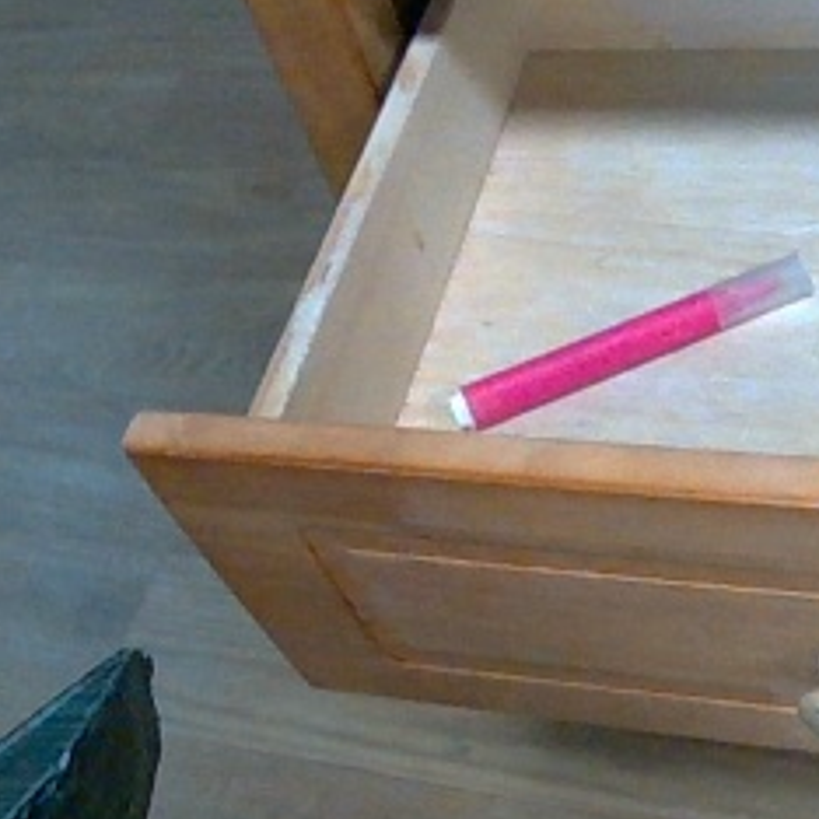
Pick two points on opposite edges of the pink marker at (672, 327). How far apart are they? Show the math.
Real span ~ 13.0 cm
Edges: (453, 416), (807, 274)
Span in pixels = sqrt((807 - 453)**2 + (416 - 274)**2) = 381 px
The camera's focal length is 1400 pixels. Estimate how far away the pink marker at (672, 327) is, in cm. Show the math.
Distance = focal length * real span / span in pixels = 1400 * 13.0 / 381 = 47.8 cm
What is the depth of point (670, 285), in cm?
49.7
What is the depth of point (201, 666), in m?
0.791
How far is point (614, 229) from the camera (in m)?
0.516
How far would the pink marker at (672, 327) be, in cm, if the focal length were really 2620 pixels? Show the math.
Distance = focal length * real span / span in pixels = 2620 * 13.0 / 381 = 89.4 cm
